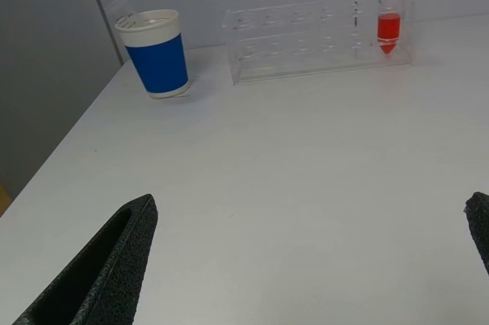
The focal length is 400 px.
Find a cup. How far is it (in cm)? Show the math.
Location: (150, 31)
Edge pixels: (131, 58), (183, 50)
Size in the image = √((183 - 131)² + (58 - 50)²) = 53 px
Real size ≈ 6.7 cm
Depth = focal length × real size / size in the image = 400 × 6.7 / 53 = 50.6 cm
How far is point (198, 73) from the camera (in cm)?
59.1
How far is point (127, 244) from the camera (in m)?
0.098
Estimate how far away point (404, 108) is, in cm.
43.0
